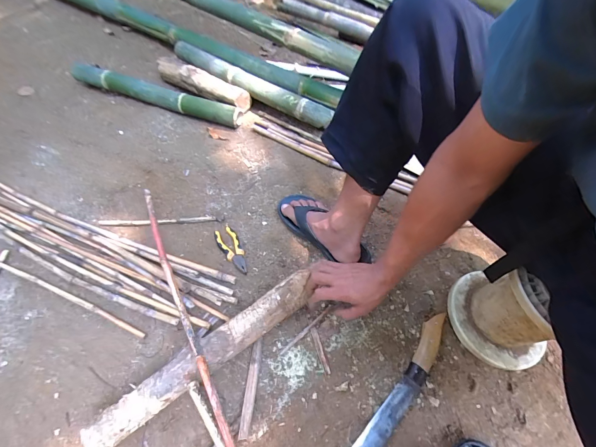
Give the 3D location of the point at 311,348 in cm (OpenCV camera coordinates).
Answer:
(2.8, 25.6, 62.1)

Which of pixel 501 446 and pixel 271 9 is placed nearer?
pixel 501 446

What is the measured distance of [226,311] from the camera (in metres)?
0.65

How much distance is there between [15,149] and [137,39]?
2.577 ft

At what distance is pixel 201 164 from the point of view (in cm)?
91.7

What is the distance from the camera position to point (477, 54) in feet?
1.24

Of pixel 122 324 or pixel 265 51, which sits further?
pixel 265 51

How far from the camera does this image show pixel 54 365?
2.038ft

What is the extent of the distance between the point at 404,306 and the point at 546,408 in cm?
29.5

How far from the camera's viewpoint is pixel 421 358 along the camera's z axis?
0.59 m

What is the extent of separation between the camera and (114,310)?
2.192 ft

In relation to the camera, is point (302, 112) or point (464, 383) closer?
point (464, 383)

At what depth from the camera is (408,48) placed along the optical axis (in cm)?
39.4

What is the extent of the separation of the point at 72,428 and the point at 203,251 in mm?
411

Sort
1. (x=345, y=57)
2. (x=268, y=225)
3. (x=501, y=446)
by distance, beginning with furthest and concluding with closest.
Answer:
(x=345, y=57)
(x=268, y=225)
(x=501, y=446)

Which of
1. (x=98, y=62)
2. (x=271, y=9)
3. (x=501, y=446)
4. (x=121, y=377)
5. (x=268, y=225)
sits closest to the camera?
(x=501, y=446)

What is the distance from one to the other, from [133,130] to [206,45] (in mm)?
461

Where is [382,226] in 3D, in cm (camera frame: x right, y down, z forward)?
(22.1, 0.9, 79.3)

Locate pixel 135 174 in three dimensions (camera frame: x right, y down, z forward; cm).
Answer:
(-47.4, -14.2, 88.6)

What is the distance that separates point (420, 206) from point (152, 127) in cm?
93.0

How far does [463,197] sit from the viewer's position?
37.7 centimetres

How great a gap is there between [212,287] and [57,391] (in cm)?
34.7

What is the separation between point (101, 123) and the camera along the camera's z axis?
1.06m
